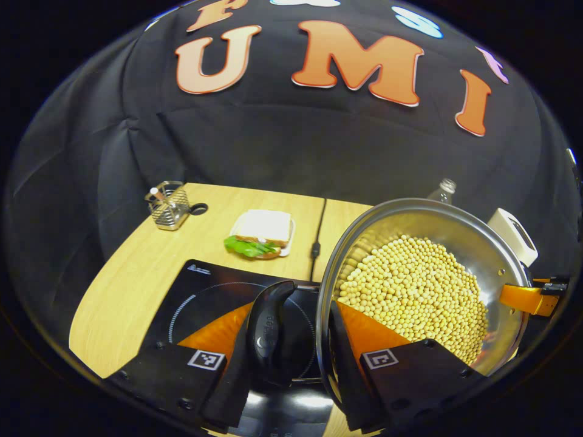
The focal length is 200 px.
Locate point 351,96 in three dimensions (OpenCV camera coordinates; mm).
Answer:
(122, -283, 302)

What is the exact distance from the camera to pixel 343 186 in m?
0.442

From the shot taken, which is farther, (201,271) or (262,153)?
(262,153)

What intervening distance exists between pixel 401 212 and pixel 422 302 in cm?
10.9

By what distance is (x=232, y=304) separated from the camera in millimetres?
192

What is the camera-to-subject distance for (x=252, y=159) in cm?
43.7

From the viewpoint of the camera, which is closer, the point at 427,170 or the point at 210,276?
the point at 210,276

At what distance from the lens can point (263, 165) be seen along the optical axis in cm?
44.3

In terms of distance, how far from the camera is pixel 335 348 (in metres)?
0.078

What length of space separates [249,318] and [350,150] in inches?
15.56

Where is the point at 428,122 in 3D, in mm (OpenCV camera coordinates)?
(306, -244, 296)

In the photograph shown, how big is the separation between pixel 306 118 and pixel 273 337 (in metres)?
0.409

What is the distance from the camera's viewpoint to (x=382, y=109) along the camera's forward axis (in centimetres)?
30.9

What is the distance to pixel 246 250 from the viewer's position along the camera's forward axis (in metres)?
0.260

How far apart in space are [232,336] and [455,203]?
1.989 ft

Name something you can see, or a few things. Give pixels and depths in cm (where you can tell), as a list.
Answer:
- black cable (316,244)
- plate (287,249): 28.9 cm
- steel pot (450,225): 17.5 cm
- black induction cooktop (195,303): 18.4 cm
- wire utensil basket (167,206)

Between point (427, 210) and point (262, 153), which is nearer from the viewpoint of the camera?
point (427, 210)

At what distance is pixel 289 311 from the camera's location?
0.192m
